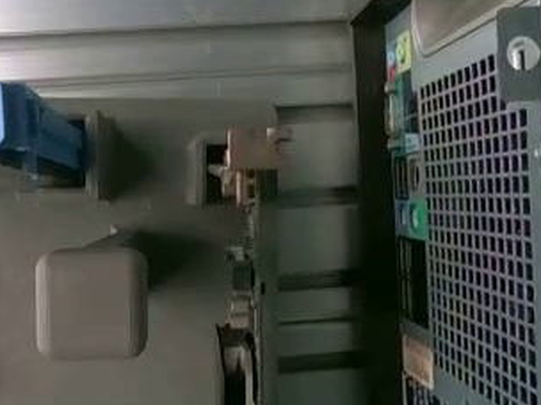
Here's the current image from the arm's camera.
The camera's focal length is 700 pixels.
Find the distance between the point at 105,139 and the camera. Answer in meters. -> Approximately 0.301 m
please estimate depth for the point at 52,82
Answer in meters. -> Approximately 0.323 m
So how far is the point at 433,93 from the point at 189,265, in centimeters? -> Approximately 13.4 cm
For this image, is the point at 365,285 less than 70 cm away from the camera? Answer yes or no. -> Yes
